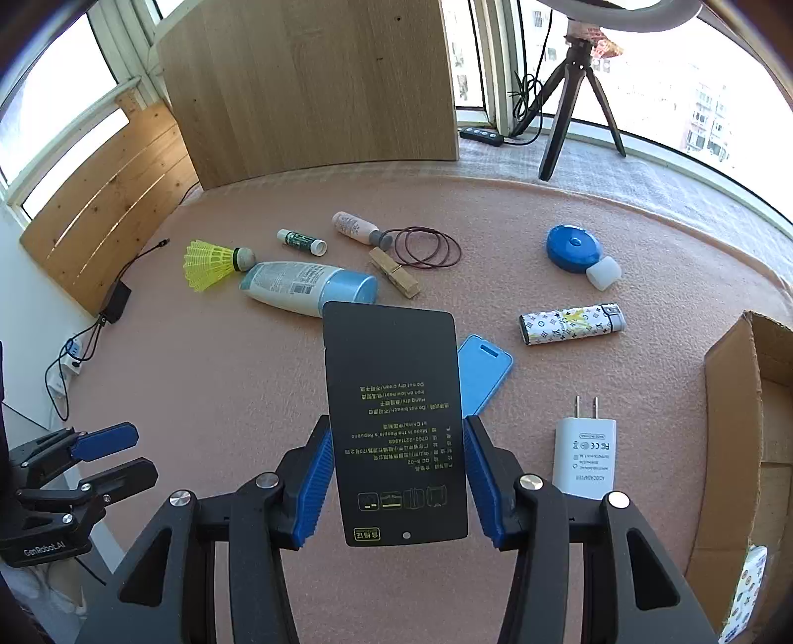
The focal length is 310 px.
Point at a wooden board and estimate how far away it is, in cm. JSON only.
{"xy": [279, 110], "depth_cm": 33.8}
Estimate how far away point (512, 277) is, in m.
0.227
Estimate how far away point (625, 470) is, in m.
0.139
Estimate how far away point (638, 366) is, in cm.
16.8
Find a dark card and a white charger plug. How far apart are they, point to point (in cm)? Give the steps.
Dark card: at (392, 374), depth ≈ 11.0 cm
White charger plug: at (585, 455), depth ≈ 13.4 cm
Difference across the image ≈ 11.3 cm
Depth difference = 13.4 - 11.0 = 2.4 cm
Distance = √(difference across the image² + depth difference²) = √(11.3² + 2.4²) = 11.6 cm
